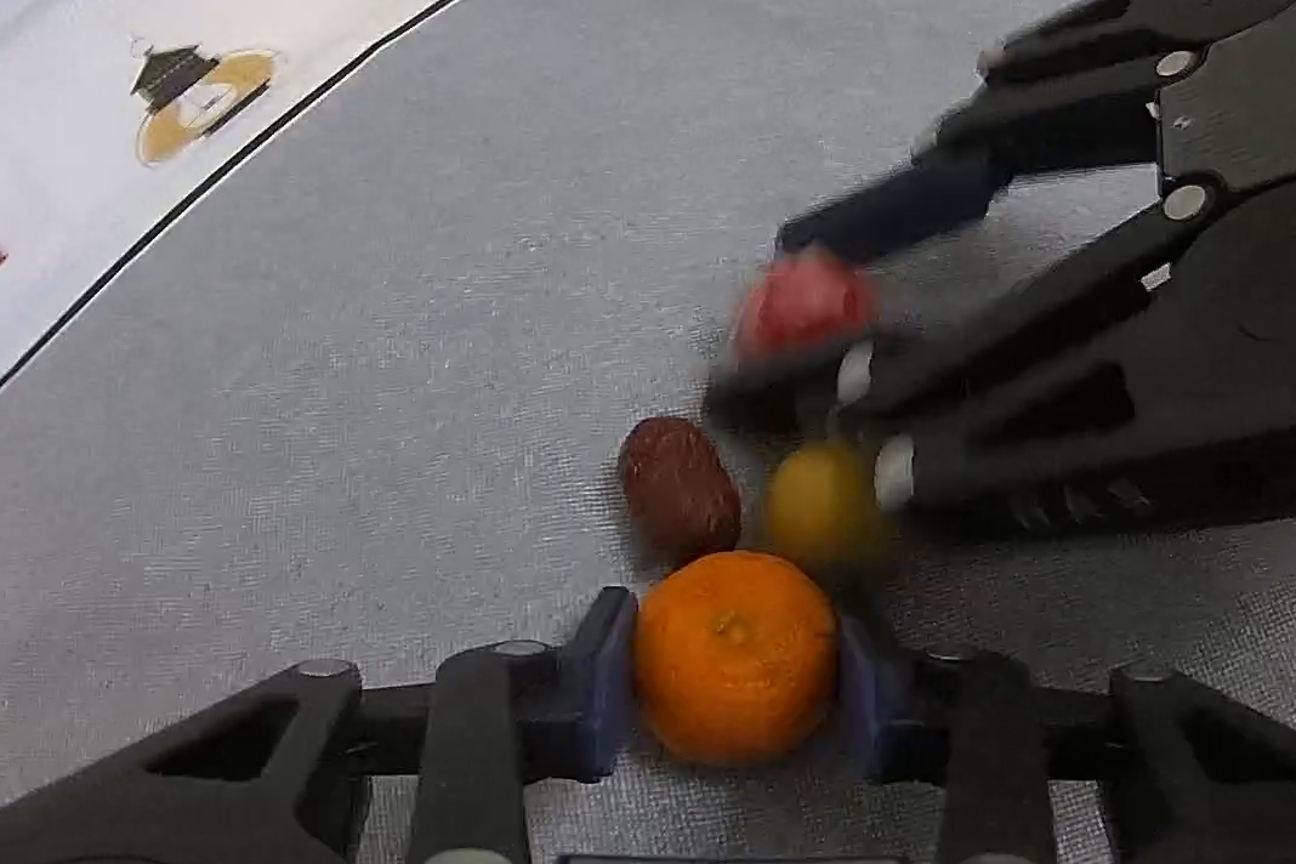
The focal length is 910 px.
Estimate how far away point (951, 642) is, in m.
0.148
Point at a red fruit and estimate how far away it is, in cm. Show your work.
Position in the image: (810, 297)
Edge pixels: (737, 313), (867, 281)
Size in pixels = sqrt((867 - 737)^2 + (313 - 281)^2) = 134 px
Actual size ≈ 2.6 cm
Depth = focal length * actual size / size in pixels = 910 * 2.6 / 134 = 17.7 cm
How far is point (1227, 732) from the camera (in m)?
0.079
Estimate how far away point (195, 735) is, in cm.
7.5
